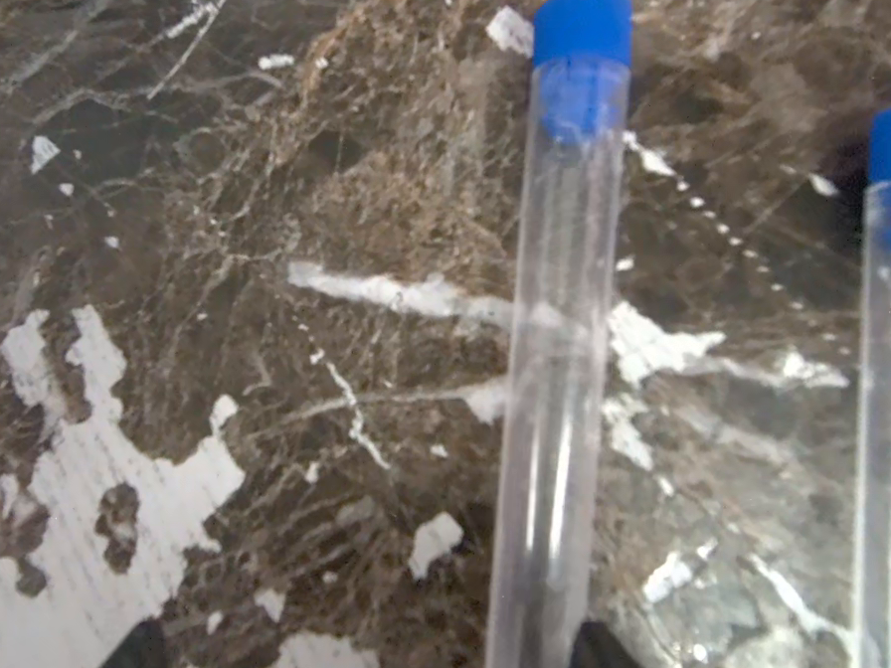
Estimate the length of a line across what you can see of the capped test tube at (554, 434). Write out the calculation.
Actual size ≈ 1.6 cm
Opposite edges: (503, 430), (599, 438)
Size in the image = √((599 - 503)² + (438 - 430)²) = 96 px
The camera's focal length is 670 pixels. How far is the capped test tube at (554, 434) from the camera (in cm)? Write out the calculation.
Depth = focal length × actual size / size in the image = 670 × 1.6 / 96 = 11.2 cm
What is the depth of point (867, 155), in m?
0.11
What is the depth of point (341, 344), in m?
0.12
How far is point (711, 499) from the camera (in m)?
0.11
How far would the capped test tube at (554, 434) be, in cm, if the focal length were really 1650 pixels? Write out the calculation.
Depth = focal length × actual size / size in the image = 1650 × 1.6 / 96 = 27.5 cm
